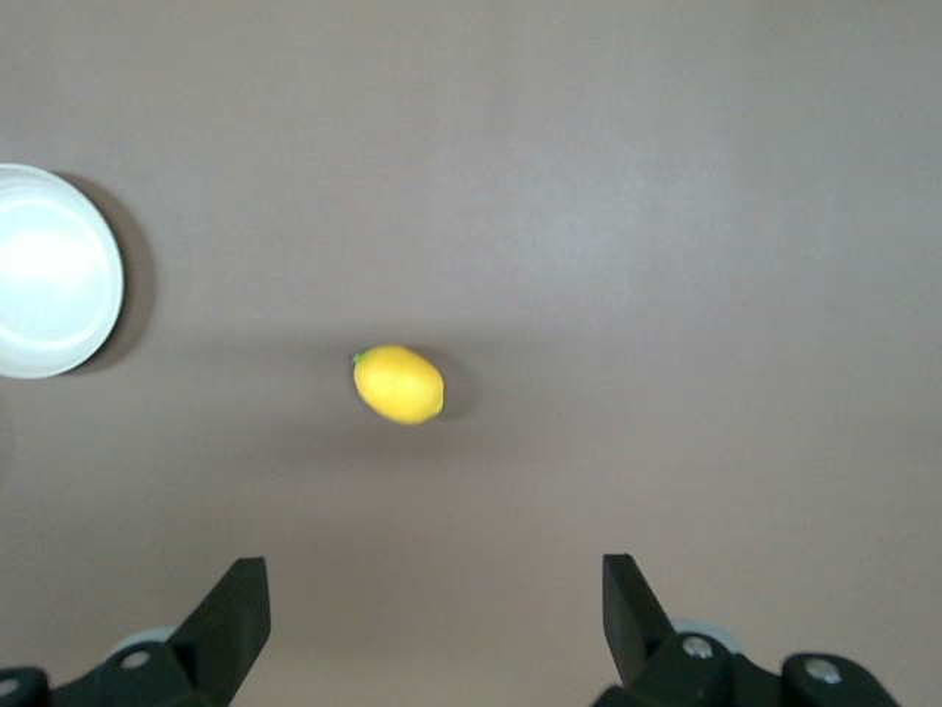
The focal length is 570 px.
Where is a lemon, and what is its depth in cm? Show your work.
Location: (398, 382)
Opposite edges: (356, 385), (443, 385)
Apparent span = 443 - 356 = 87 px
Physical span ~ 7.9 cm
Distance from the camera = focal length * physical span / apparent span = 570 * 7.9 / 87 = 51.8 cm
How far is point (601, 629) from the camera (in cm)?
58.6
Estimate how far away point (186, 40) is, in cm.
51.7
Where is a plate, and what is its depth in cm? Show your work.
Location: (61, 258)
Opposite edges: (61, 178), (61, 371)
Apparent span = 371 - 178 = 193 px
Physical span ~ 18.1 cm
Distance from the camera = focal length * physical span / apparent span = 570 * 18.1 / 193 = 53.5 cm
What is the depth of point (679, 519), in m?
0.56
